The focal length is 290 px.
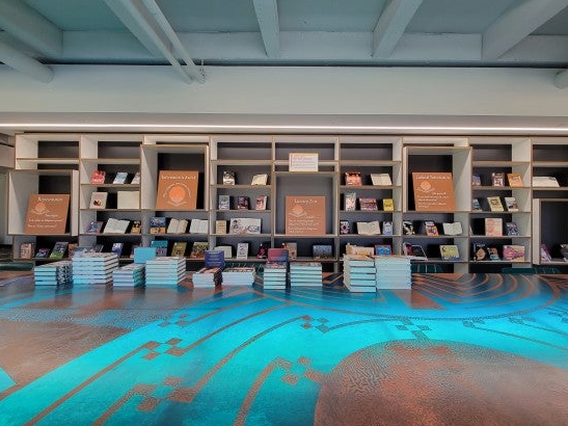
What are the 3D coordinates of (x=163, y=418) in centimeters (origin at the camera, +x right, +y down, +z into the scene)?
(-36, 61, 89)

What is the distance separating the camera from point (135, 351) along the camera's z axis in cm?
127

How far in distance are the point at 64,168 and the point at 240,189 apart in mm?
3010

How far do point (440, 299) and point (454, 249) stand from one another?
3021 mm

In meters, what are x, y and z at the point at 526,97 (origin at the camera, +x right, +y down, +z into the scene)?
(2.87, -1.37, 3.33)

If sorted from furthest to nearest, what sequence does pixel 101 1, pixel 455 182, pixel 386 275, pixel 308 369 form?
pixel 455 182, pixel 101 1, pixel 386 275, pixel 308 369

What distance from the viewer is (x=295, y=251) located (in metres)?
4.67

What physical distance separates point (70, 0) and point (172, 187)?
248 centimetres

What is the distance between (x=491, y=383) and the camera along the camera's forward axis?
3.44 feet

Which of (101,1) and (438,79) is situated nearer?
(101,1)

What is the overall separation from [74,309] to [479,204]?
538 cm

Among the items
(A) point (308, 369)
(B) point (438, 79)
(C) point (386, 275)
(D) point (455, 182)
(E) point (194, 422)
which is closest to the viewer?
(E) point (194, 422)

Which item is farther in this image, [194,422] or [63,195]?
[63,195]

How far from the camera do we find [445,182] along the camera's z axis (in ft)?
14.8

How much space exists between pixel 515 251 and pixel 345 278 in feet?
12.1

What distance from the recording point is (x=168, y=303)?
1.89 meters

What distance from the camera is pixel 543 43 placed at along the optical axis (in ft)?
10.3

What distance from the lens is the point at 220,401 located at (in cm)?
97

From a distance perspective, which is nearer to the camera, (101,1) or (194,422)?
(194,422)

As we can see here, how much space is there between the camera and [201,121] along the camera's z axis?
3799 mm

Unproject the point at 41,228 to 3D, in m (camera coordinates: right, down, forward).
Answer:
(-3.78, 0.23, 4.68)

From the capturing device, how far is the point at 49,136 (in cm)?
462

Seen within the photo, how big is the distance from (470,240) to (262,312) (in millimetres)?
4325
